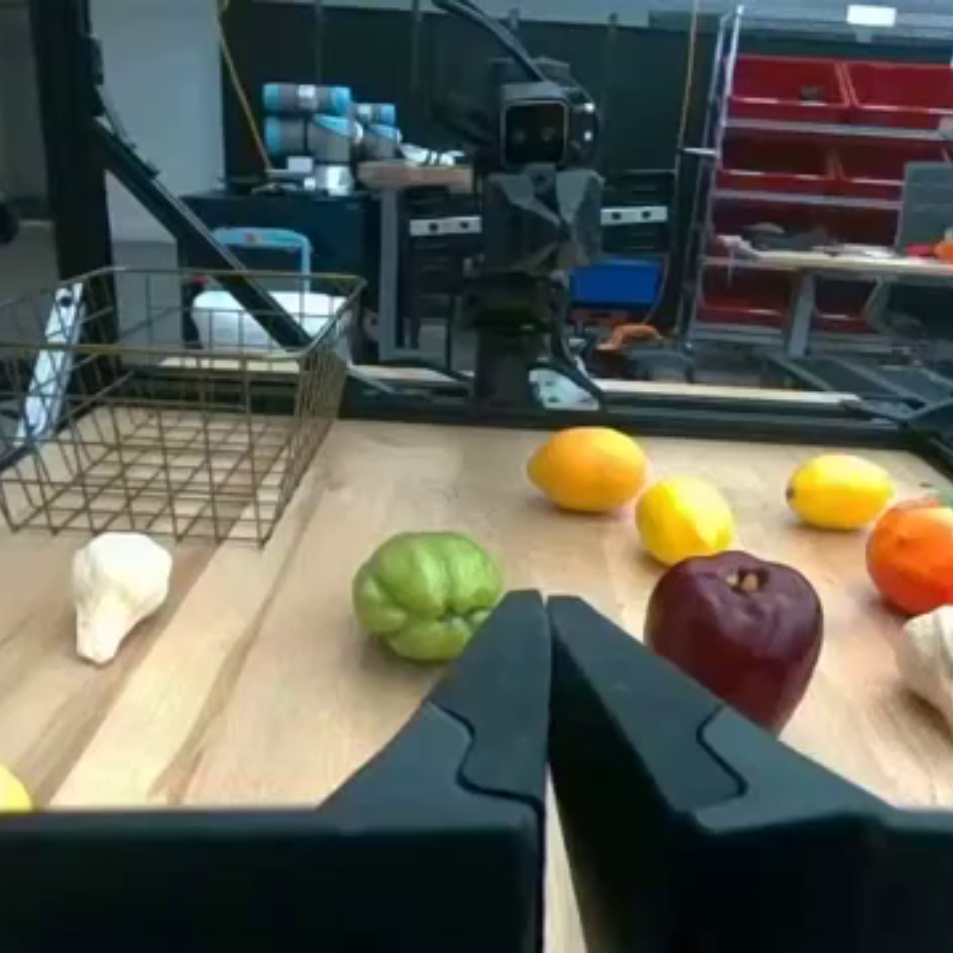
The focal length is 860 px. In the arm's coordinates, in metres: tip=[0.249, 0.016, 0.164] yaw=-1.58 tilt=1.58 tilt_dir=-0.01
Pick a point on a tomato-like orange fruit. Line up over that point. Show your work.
Tomato-like orange fruit: pixel (949, 551)
Where the gripper would land: below the picture
Error right in the picture ≈ 0.246 m
Error up in the picture ≈ 0.314 m
Picture right, in the arm's axes = (cos(yaw), sin(yaw)) = (cos(-1.58), sin(-1.58)) = (-0.009, -1.000)
Picture up, in the arm's axes = (-sin(yaw), cos(yaw)) = (1.000, -0.009)
Move = error right * picture right + error up * picture up = 0.246 * (-0.009, -1.000) + 0.314 * (1.000, -0.009) = (0.312, -0.249) m
Goal = tip + move = (0.249, 0.016) + (0.312, -0.249) = (0.561, -0.233) m
Distance to move = sqrt(0.312^2 + (-0.249)^2) = 0.399 m
Already lined up (within 0.02 m)? 0.399 >= 0.02, so no
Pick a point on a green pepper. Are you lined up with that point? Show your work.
Green pepper: pixel (430, 581)
Where the gripper would land: below the picture
Error right in the picture ≈ -0.025 m
Error up in the picture ≈ 0.253 m
Picture right, in the arm's axes = (cos(yaw), sin(yaw)) = (cos(-1.58), sin(-1.58)) = (-0.009, -1.000)
Picture up, in the arm's axes = (-sin(yaw), cos(yaw)) = (1.000, -0.009)
Move = error right * picture right + error up * picture up = -0.025 * (-0.009, -1.000) + 0.253 * (1.000, -0.009) = (0.253, 0.023) m
Goal = tip + move = (0.249, 0.016) + (0.253, 0.023) = (0.502, 0.039) m
Distance to move = sqrt(0.253^2 + 0.023^2) = 0.254 m
Lined up (within 0.02 m)? 0.254 >= 0.02, so no
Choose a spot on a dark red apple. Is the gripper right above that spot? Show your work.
Dark red apple: pixel (737, 607)
Where the gripper would land: below the picture
Error right in the picture ≈ 0.095 m
Error up in the picture ≈ 0.198 m
Picture right, in the arm's axes = (cos(yaw), sin(yaw)) = (cos(-1.58), sin(-1.58)) = (-0.009, -1.000)
Picture up, in the arm's axes = (-sin(yaw), cos(yaw)) = (1.000, -0.009)
Move = error right * picture right + error up * picture up = 0.095 * (-0.009, -1.000) + 0.198 * (1.000, -0.009) = (0.197, -0.097) m
Goal = tip + move = (0.249, 0.016) + (0.197, -0.097) = (0.446, -0.081) m
Distance to move = sqrt(0.197^2 + (-0.097)^2) = 0.220 m
Lined up (within 0.02 m)? 0.220 >= 0.02, so no
